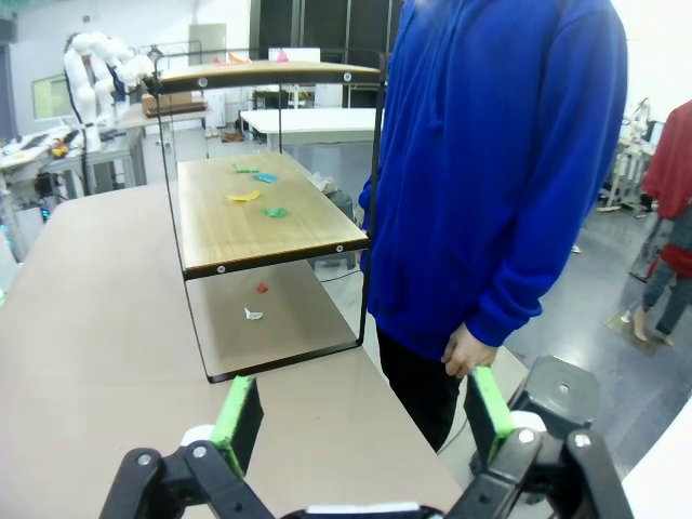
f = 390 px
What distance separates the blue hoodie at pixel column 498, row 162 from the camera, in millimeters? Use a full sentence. From the viewpoint of this photo, the blue hoodie at pixel column 498, row 162 is 447 millimeters away.
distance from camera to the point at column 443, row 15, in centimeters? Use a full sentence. In camera coordinates, the point at column 443, row 15 has a depth of 45.5 centimeters.
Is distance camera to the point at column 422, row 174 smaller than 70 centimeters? yes
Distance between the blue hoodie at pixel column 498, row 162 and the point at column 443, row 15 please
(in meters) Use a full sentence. From the blue hoodie at pixel column 498, row 162 to the point at column 443, row 15 it is 0.230 meters.
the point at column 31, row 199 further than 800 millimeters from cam yes
